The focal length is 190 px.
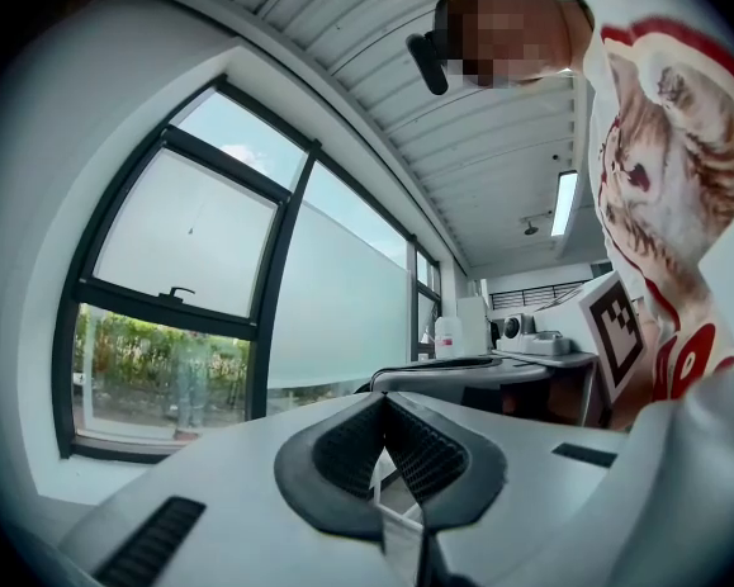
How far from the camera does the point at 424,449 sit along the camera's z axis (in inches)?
2.67

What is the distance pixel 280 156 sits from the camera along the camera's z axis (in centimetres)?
121.9

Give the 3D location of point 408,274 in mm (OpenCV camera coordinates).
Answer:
(561, -259, 2526)

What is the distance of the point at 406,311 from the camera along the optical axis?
2356 millimetres

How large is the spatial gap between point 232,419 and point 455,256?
3880 millimetres

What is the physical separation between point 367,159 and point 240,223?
127.1cm

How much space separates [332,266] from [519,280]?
5.818 m

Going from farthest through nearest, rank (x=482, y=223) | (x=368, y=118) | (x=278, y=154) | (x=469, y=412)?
(x=482, y=223) → (x=368, y=118) → (x=278, y=154) → (x=469, y=412)

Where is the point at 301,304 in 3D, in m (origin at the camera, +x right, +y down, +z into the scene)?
(-0.438, 0.075, 1.246)

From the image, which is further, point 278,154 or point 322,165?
point 322,165

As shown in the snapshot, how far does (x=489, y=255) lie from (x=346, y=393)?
155.79 inches

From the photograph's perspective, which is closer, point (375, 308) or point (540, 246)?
point (375, 308)

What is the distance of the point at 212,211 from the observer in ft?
2.772

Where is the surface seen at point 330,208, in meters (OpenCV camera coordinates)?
(-0.325, -0.736, 1.581)

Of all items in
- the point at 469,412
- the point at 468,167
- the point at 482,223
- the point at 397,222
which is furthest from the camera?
the point at 482,223

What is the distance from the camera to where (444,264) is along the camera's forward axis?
11.054 ft

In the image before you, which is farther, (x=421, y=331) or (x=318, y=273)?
(x=421, y=331)

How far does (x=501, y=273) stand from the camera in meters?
3.648

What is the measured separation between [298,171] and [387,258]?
1.274m

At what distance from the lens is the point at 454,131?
1450 mm

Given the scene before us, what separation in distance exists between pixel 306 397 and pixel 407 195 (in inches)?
86.67

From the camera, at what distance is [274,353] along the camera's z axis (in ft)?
3.443

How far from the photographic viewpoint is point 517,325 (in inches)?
4.91
